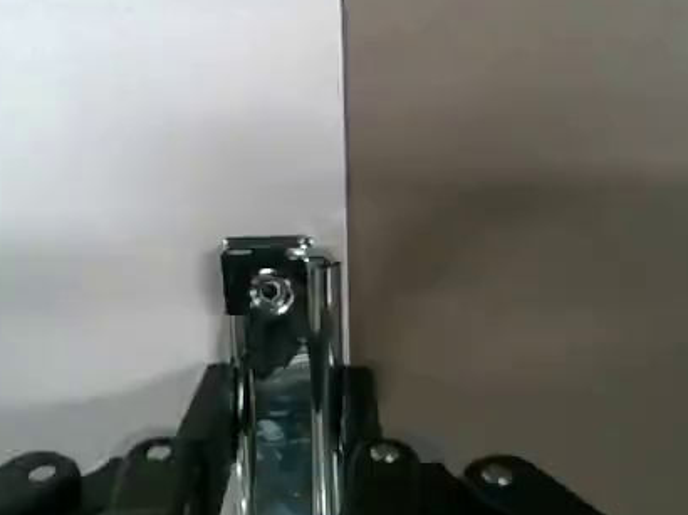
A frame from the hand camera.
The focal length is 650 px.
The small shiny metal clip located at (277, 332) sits 145 millimetres from the camera.
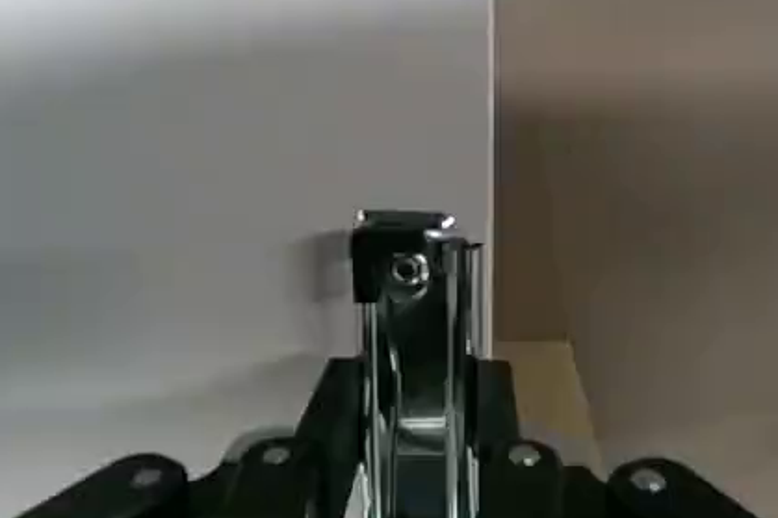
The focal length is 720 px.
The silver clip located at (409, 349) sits 144 millimetres from the camera.
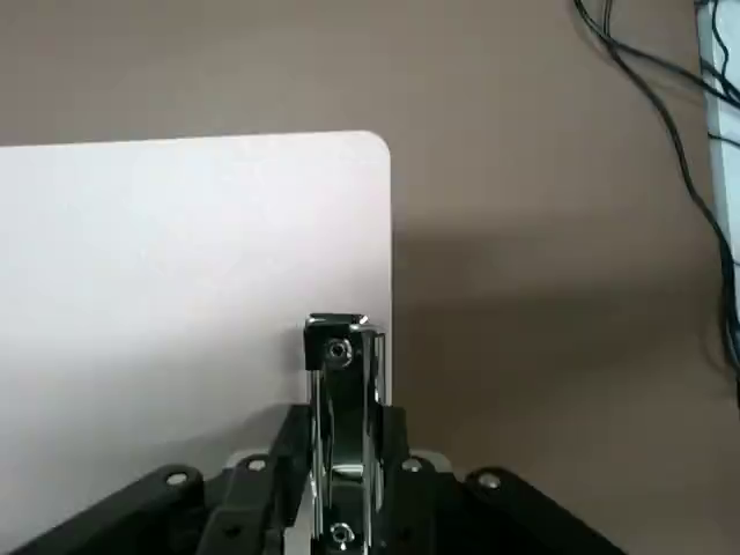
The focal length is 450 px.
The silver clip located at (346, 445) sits 143 millimetres from the camera.
